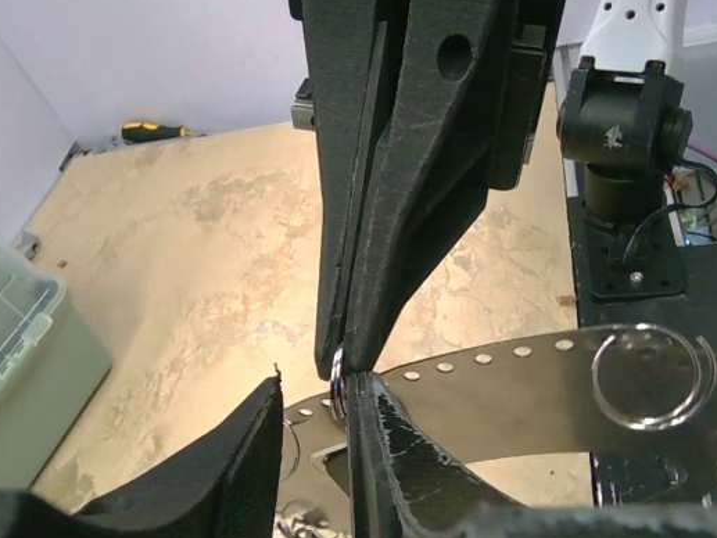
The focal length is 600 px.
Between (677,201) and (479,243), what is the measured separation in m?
0.17

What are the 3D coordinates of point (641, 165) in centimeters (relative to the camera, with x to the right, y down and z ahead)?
(20.5, -7.5, 43.4)

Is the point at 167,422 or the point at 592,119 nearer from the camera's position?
the point at 592,119

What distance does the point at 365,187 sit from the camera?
13.8 cm

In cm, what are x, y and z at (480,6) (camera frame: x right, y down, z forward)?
(2.5, -5.4, 12.4)

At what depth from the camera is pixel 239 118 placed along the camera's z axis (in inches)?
35.05

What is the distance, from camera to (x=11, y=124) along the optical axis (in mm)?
853

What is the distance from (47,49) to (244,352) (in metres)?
0.60

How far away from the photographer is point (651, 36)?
0.41 meters

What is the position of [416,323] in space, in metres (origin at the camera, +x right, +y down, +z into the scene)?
(0.051, 0.048, 0.524)

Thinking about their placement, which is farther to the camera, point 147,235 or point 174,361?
point 147,235

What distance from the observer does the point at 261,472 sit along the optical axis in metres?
0.10

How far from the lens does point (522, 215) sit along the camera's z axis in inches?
22.70

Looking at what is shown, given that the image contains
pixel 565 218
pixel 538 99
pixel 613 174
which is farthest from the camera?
pixel 565 218

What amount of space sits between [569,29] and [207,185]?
483 millimetres

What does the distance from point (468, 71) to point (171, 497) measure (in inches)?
4.02

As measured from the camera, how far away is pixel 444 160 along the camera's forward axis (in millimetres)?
146

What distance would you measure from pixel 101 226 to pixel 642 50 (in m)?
0.64

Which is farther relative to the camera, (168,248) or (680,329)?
(168,248)

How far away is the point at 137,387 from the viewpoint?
1.847 ft

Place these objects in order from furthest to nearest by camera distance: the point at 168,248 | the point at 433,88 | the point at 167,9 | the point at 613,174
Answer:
the point at 167,9, the point at 168,248, the point at 613,174, the point at 433,88

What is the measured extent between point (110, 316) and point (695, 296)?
1.847ft

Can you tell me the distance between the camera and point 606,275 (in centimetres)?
49.0
